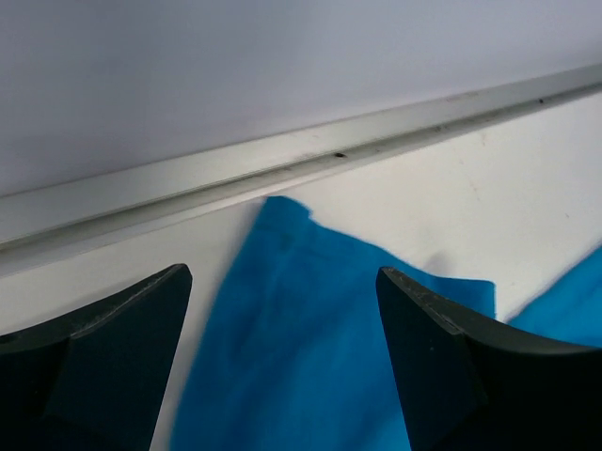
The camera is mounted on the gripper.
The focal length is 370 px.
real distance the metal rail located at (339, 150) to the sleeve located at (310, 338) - 11.1 cm
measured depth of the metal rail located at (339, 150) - 22.1 cm
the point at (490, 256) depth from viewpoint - 24.8 cm
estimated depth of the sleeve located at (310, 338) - 18.1 cm
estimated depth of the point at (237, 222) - 18.3 cm
